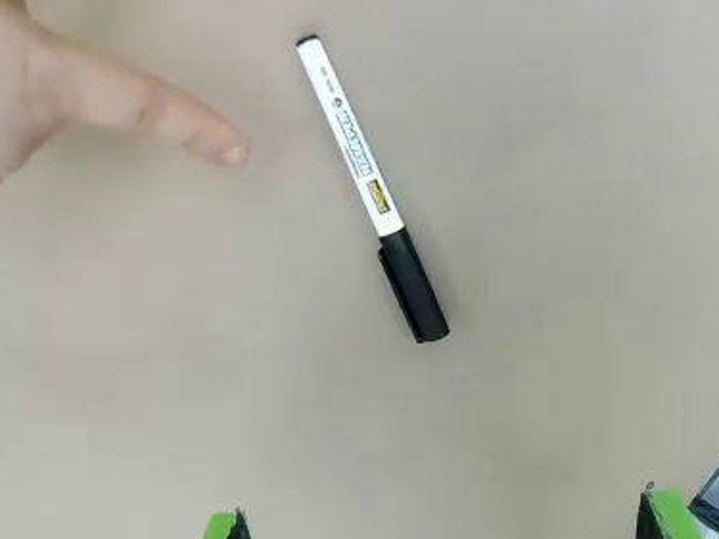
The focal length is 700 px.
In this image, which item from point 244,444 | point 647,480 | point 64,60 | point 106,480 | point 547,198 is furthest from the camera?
point 106,480

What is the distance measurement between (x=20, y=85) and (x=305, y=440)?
215 mm

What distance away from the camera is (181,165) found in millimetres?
302

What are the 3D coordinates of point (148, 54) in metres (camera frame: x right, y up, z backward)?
(-0.095, 0.096, -0.291)

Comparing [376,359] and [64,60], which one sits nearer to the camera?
[64,60]

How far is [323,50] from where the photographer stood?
0.905 feet

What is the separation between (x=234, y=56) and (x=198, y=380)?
153mm

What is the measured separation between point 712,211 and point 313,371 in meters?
0.191

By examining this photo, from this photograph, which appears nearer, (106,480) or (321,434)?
(321,434)

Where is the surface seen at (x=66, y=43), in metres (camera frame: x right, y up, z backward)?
(-0.088, 0.067, -0.187)

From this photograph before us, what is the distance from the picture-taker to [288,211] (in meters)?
0.299

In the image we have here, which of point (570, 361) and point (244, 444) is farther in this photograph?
point (244, 444)

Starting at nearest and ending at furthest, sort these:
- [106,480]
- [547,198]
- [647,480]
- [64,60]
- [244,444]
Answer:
[64,60], [547,198], [647,480], [244,444], [106,480]

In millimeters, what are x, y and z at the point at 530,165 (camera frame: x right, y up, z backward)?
(69, 43, -276)

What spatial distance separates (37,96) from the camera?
18.1 centimetres

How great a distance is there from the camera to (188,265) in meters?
0.314

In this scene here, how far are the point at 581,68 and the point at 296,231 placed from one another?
5.46 inches

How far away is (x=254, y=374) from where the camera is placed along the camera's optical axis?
0.323 m

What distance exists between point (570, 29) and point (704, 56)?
5.7 centimetres

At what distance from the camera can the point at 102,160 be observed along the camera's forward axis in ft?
1.011

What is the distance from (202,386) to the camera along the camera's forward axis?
330 millimetres

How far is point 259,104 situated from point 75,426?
0.660ft

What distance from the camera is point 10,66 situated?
0.563 feet
